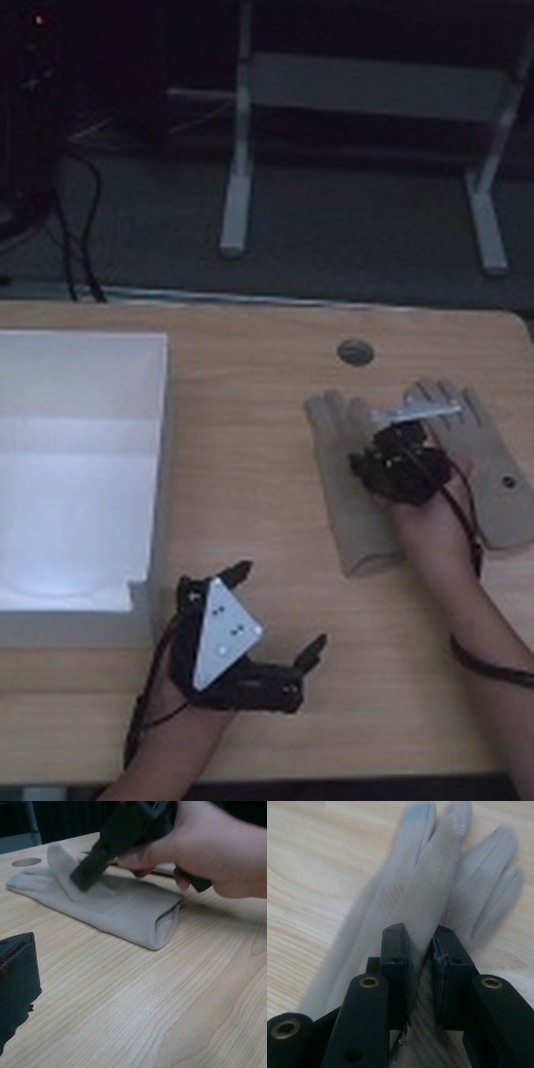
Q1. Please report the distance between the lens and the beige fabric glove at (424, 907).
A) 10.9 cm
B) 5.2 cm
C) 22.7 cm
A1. A

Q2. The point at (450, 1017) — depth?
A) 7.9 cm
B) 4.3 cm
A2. A

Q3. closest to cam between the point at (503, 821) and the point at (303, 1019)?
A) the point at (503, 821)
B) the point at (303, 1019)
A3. B

